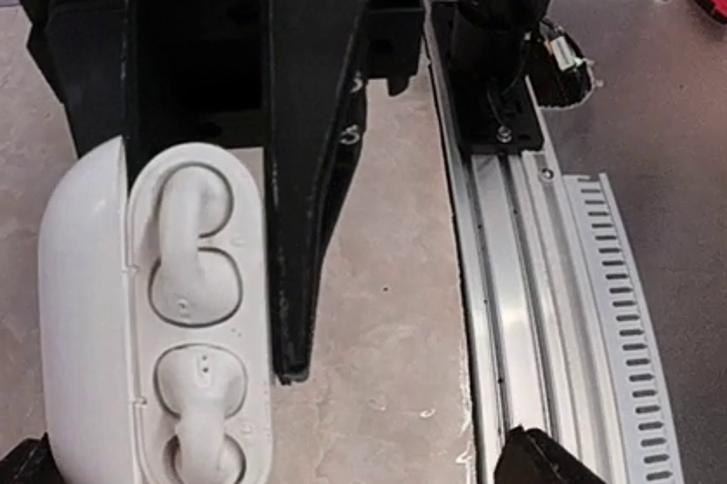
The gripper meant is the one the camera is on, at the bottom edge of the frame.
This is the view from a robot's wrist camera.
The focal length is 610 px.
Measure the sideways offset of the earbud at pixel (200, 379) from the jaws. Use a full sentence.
Lining my fingers up with the earbud at pixel (200, 379) takes a sideways move of 1.3cm to the left.
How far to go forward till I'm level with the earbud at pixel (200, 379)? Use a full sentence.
Depth-wise, along the approach, the earbud at pixel (200, 379) lies in front of the fingers by 0.6cm.
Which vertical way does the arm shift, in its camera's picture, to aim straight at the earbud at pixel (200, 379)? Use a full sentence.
Pointing the TCP at the earbud at pixel (200, 379) means moving it in the image up.
